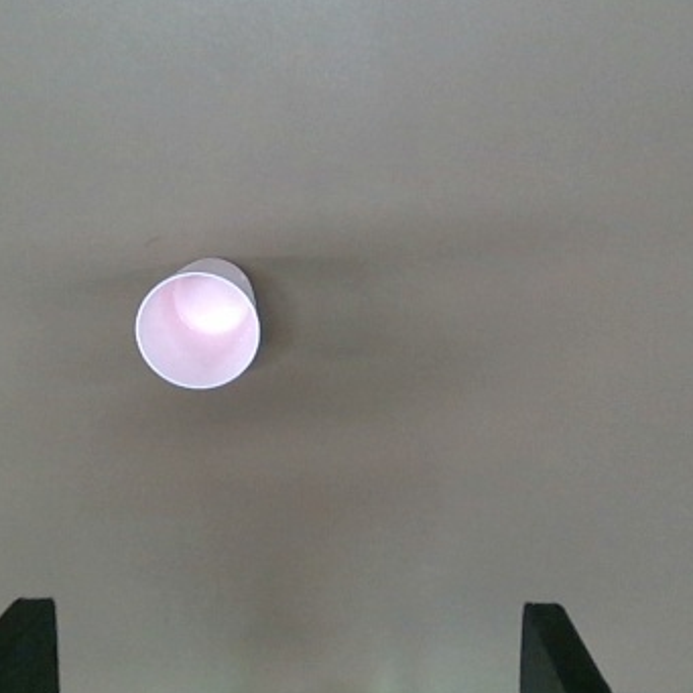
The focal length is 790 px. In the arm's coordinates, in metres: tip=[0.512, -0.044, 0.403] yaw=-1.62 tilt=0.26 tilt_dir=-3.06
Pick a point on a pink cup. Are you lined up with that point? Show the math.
Pink cup: at (196, 326)
Spot straight below the gripper: (308, 214)
Offset right in the image: about -0.081 m
Offset up in the image: about -0.072 m
Image right, in the arm's axes = (cos(yaw), sin(yaw)) = (cos(-1.62), sin(-1.62)) = (-0.049, -0.999)
Image up, in the arm's axes = (-sin(yaw), cos(yaw)) = (0.999, -0.049)
Move = offset right * image right + offset up * image up = -0.081 * (-0.049, -0.999) + (-0.072) * (0.999, -0.049) = (-0.068, 0.084) m
New position = tip + move = (0.512, -0.044) + (-0.068, 0.084) = (0.444, 0.040) m
Distance to move = sqrt((-0.068)^2 + 0.084^2) = 0.108 m
Lined up (within 0.02 m)? 0.108 >= 0.02, so no
